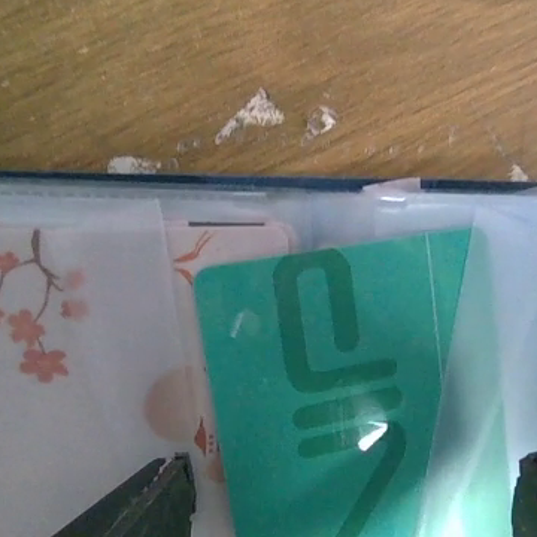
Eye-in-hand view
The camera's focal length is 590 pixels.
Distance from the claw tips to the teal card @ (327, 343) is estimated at 1.0 in.
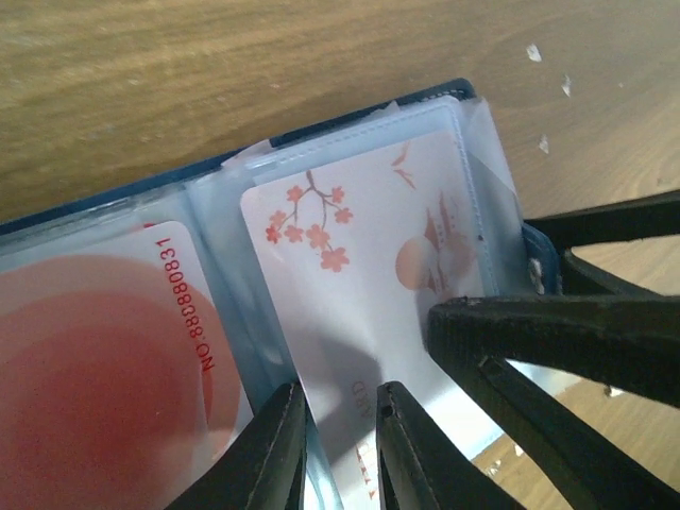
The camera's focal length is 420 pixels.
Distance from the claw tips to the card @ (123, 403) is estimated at 1.8 in.
